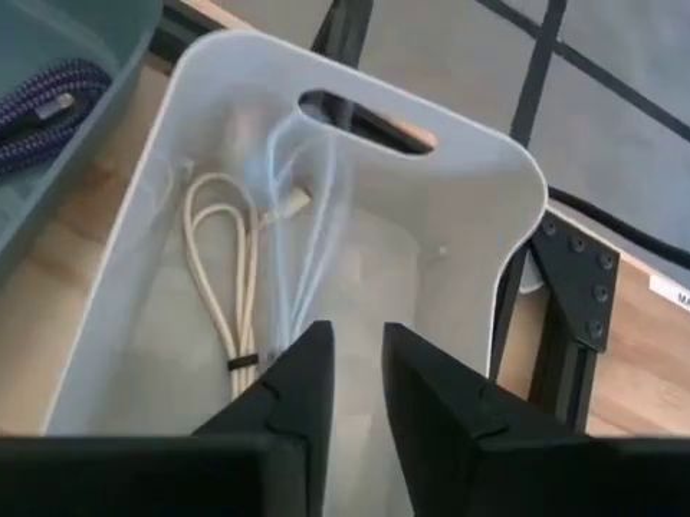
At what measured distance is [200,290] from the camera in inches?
7.74

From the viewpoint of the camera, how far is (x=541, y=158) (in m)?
1.536

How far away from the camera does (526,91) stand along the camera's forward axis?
5.235 feet

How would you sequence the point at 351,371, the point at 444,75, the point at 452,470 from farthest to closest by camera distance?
the point at 444,75, the point at 351,371, the point at 452,470

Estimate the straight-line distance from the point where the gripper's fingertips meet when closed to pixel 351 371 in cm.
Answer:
10.7

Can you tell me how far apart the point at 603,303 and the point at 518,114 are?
1450mm

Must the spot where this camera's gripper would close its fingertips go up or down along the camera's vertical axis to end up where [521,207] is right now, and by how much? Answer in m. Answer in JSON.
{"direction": "up", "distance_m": 0.038}

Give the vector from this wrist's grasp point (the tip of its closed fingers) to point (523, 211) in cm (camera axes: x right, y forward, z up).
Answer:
(6.4, 7.0, 3.7)

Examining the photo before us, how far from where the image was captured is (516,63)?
1615 mm

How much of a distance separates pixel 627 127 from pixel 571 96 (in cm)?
26.3

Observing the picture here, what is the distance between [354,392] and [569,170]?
5.223 ft

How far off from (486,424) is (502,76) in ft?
5.595

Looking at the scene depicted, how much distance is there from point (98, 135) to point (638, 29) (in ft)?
7.794

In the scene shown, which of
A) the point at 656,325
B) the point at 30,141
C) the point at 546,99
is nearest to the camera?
the point at 30,141

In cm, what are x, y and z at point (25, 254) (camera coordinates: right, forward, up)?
(-12.7, 17.5, 0.1)

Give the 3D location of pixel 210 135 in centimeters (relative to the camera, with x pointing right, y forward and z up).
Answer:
(-5.5, 18.6, 5.0)

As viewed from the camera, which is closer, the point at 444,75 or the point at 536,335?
the point at 536,335

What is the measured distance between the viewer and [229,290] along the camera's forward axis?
0.662 ft

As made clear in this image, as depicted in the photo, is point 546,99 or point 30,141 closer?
point 30,141

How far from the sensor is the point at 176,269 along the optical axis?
19.3cm

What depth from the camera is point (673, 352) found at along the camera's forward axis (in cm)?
29.8

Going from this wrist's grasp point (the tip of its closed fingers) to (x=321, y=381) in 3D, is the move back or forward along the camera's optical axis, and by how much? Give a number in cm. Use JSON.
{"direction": "back", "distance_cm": 3.5}

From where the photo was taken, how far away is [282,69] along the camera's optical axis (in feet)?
0.517

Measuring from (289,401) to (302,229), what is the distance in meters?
0.156

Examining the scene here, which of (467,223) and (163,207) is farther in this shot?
(467,223)

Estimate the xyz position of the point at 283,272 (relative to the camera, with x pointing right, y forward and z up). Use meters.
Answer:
(-0.028, 0.209, -0.006)

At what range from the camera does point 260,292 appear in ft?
0.673
